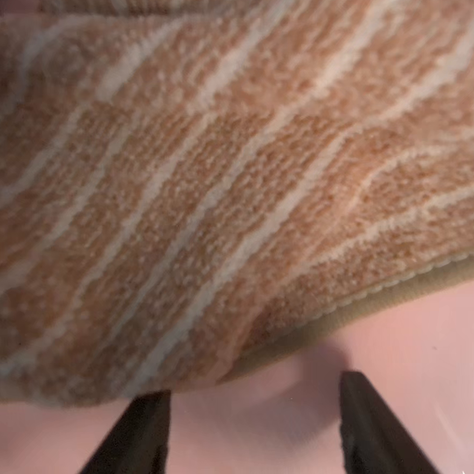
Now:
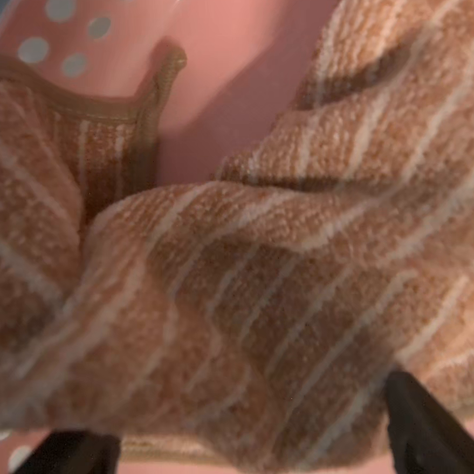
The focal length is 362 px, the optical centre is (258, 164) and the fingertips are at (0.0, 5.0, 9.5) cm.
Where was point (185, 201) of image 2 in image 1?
out of view
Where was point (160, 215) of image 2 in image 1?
out of view
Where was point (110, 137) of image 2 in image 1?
out of view
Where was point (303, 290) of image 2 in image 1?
[136, 169]
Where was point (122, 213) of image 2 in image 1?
out of view
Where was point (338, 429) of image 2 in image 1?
[173, 339]
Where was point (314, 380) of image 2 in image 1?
[151, 285]
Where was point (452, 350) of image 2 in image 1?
[322, 238]
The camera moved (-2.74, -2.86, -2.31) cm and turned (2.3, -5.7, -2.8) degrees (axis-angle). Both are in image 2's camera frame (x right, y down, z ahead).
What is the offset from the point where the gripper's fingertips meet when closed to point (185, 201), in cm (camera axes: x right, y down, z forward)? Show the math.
Same point in image 1: out of view, so can't triangulate
Depth by eye: about 9.2 cm
Right of the camera = (x - centre x) * depth / focal length = (185 - 258) * 9.2 / 362 = -1.9 cm
Down from the camera = (y - centre y) * depth / focal length = (201 - 164) * 9.2 / 362 = 0.9 cm
Offset = (right, down, depth) - fingertips = (-1.9, 0.9, 9.2) - (0.0, 5.0, 9.5) = (-1.9, -4.1, -0.3) cm
If I closed now, would that point be between the fingertips? no
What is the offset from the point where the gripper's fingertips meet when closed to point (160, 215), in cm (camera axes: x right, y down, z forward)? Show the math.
Same point in image 1: out of view, so can't triangulate
Depth by eye: about 9.2 cm
Right of the camera = (x - centre x) * depth / focal length = (160 - 258) * 9.2 / 362 = -2.5 cm
Down from the camera = (y - centre y) * depth / focal length = (215 - 164) * 9.2 / 362 = 1.3 cm
Offset = (right, down, depth) - fingertips = (-2.5, 1.3, 9.2) - (0.0, 5.0, 9.5) = (-2.5, -3.7, -0.3) cm
If I closed now, would that point be between the fingertips? no
